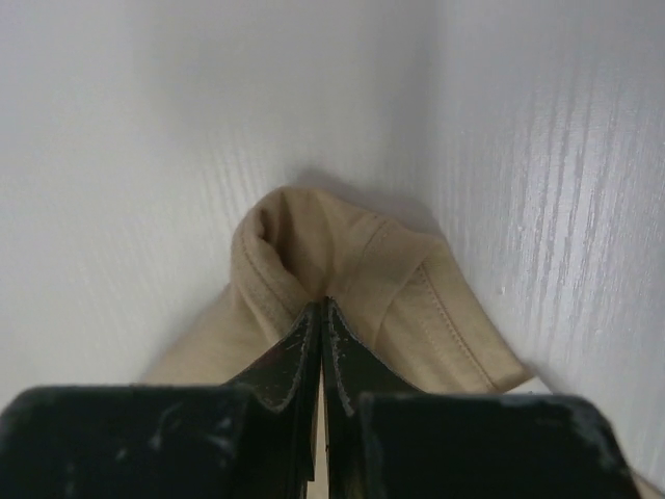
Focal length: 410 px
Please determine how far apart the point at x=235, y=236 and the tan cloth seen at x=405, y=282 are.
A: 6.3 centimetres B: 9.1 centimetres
A
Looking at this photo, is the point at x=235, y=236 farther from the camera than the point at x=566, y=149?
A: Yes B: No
A
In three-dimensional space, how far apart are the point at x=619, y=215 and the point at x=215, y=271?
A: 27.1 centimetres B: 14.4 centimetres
B
